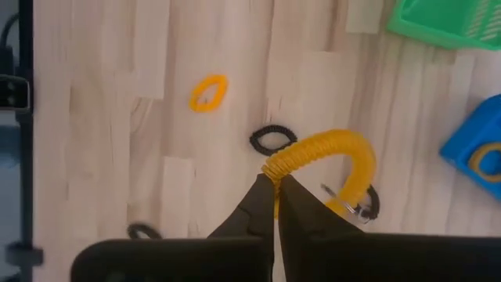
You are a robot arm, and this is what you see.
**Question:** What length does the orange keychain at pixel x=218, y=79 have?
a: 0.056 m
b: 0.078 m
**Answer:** a: 0.056 m

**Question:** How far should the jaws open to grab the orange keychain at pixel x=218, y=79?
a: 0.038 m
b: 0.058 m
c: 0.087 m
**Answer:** a: 0.038 m

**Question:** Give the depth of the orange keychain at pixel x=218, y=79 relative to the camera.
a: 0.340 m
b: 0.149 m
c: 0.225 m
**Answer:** a: 0.340 m

